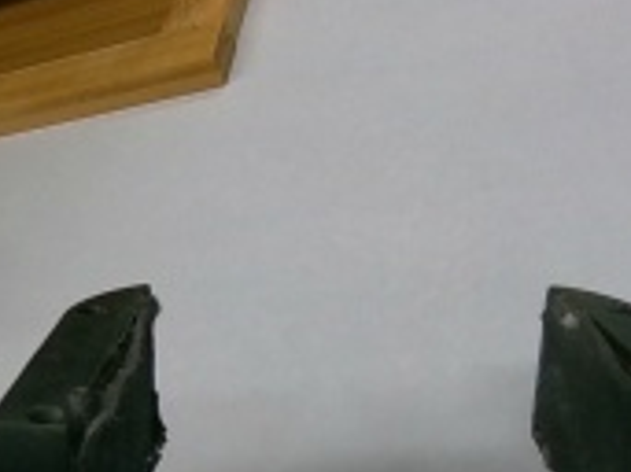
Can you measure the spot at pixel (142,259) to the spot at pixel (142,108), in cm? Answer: 6
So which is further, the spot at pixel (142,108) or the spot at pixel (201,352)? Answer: spot at pixel (142,108)
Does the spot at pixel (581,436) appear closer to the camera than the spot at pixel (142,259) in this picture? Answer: yes
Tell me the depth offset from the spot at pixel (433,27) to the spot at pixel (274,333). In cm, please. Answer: -6
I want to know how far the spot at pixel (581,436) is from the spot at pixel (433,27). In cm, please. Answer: 15
